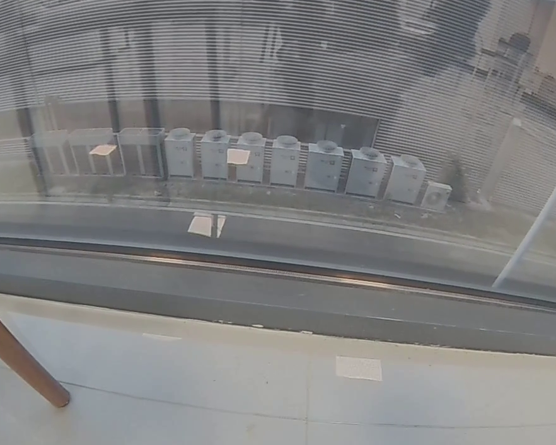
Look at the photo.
Of the two, the spot at pixel (441, 315) and the spot at pixel (453, 113), the one nearest the camera is the spot at pixel (453, 113).
The distance from the spot at pixel (408, 207) to the spot at pixel (441, 315) is 17.0 cm.
The spot at pixel (463, 229) sits 46.3 cm from the camera.
